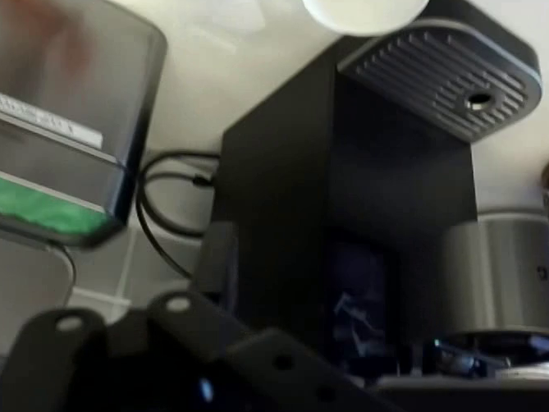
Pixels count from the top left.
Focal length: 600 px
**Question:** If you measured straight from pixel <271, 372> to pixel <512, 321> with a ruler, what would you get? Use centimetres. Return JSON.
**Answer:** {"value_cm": 40.3}

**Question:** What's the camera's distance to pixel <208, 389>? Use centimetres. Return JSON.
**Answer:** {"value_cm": 9.8}

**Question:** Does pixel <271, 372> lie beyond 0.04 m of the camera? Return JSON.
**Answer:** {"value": true}

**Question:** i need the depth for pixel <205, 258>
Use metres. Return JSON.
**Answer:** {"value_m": 0.137}

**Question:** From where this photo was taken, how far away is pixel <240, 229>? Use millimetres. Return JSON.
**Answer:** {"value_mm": 629}

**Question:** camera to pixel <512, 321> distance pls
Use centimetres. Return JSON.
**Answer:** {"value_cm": 44.8}

